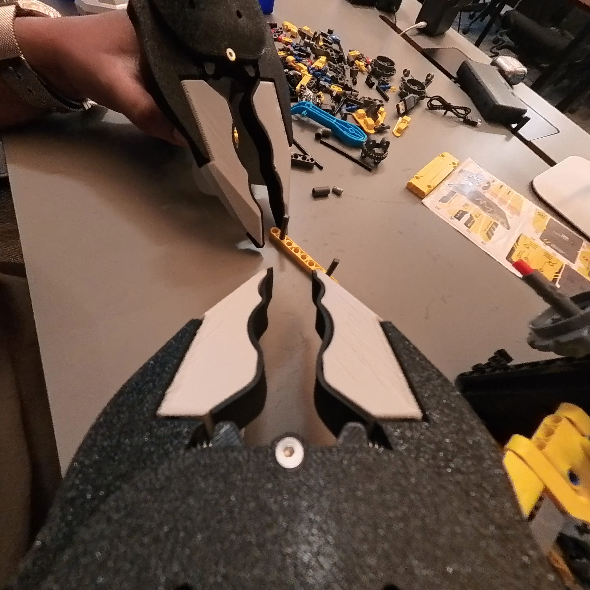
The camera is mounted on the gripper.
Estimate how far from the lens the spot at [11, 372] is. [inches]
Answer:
5.1
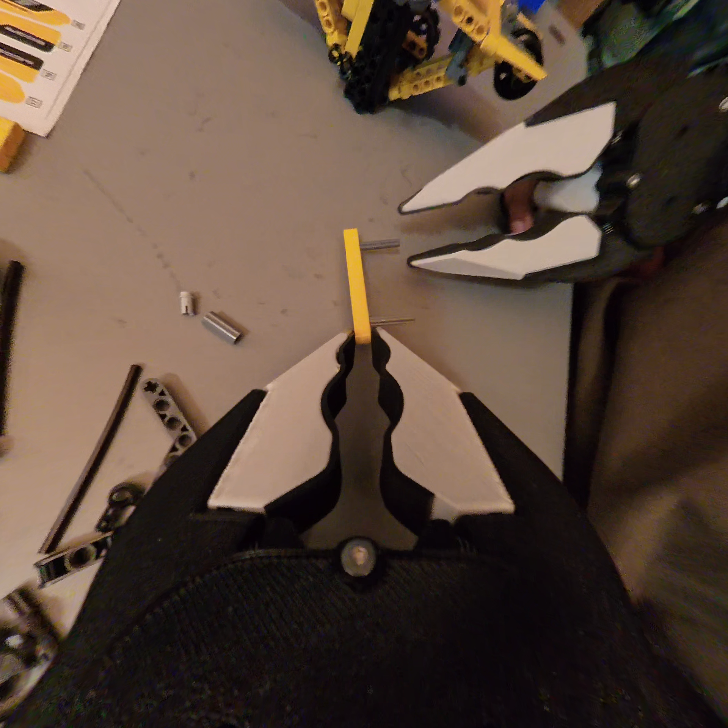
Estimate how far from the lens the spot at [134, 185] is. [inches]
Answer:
5.6
